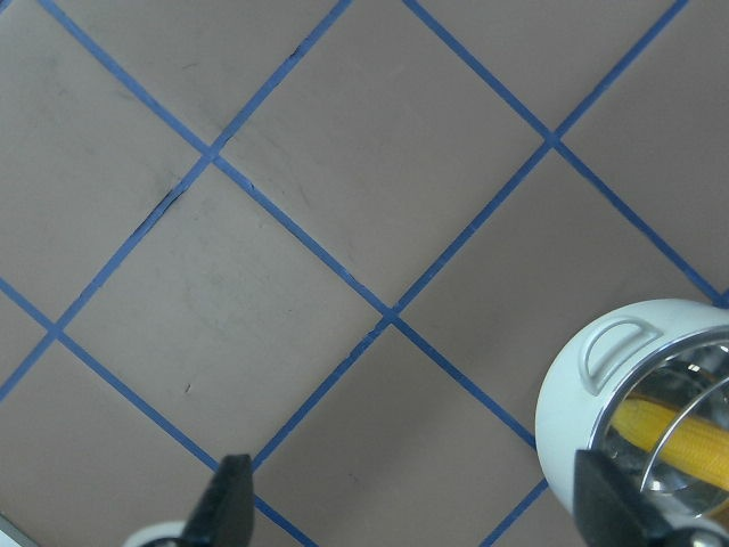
camera range to point (x=294, y=157): 521 mm
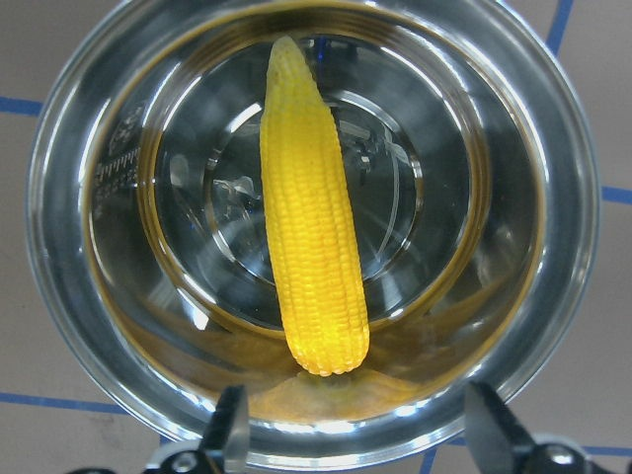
camera range to point (x=118, y=44): 161 mm
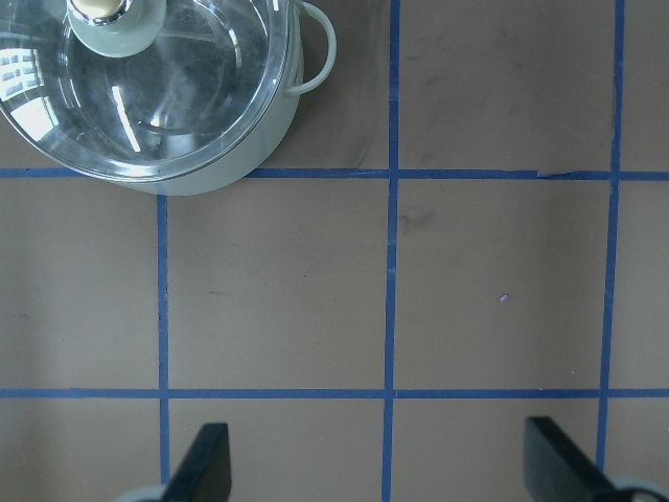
camera range to point (x=641, y=236): 517 mm
